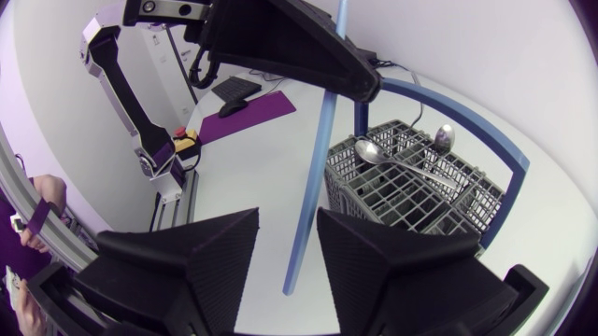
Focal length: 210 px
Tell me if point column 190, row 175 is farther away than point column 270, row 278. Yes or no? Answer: Yes
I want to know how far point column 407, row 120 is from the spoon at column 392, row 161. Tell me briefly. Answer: roughly 34.5 cm
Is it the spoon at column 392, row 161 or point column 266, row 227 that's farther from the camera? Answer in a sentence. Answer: Point column 266, row 227 is farther.
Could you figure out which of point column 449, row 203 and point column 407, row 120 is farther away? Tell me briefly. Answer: Farther: point column 407, row 120
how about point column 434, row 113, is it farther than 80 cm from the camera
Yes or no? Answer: No
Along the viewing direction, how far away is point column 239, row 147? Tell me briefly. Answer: Around 58.5 cm.
